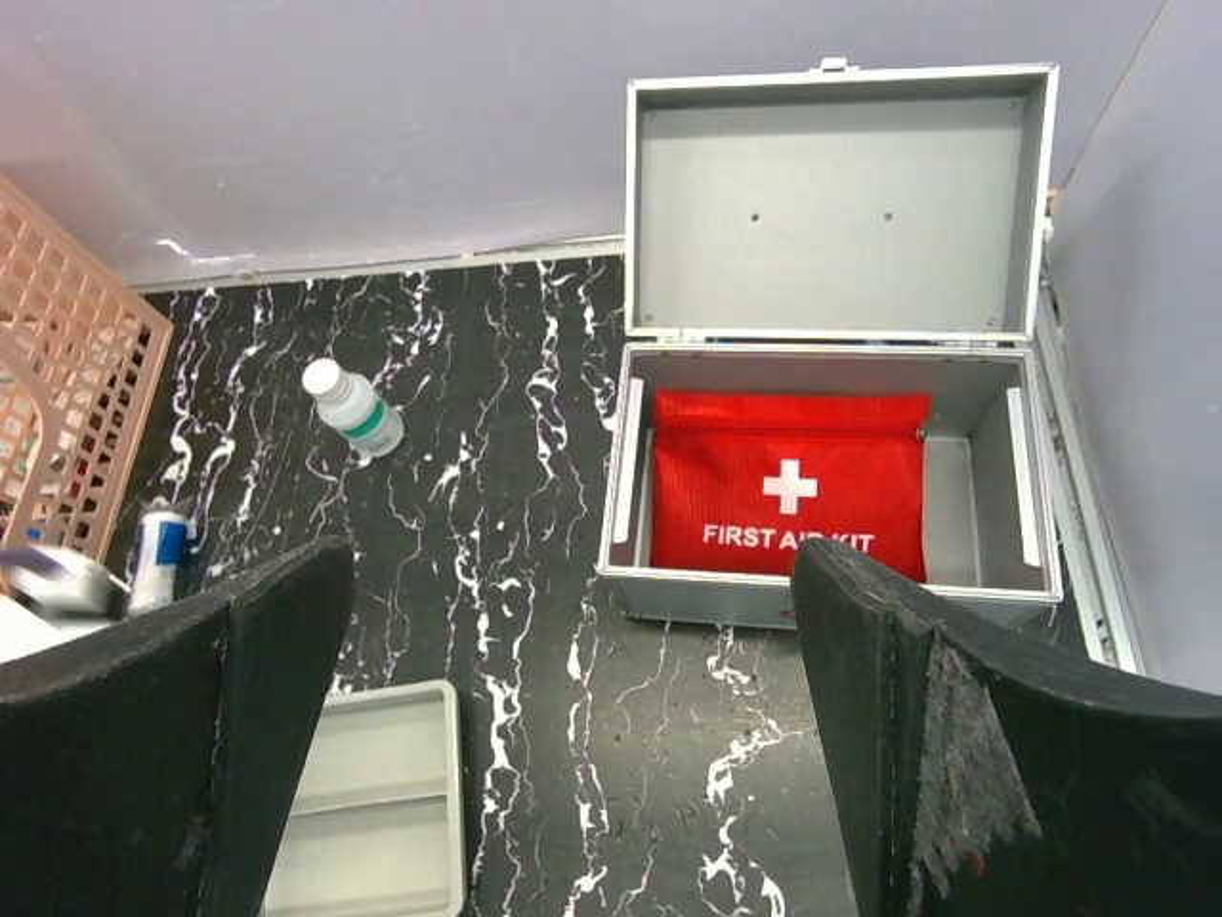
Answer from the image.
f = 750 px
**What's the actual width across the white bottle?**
4.2 cm

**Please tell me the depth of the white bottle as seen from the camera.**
56.6 cm

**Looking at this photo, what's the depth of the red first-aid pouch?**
51.9 cm

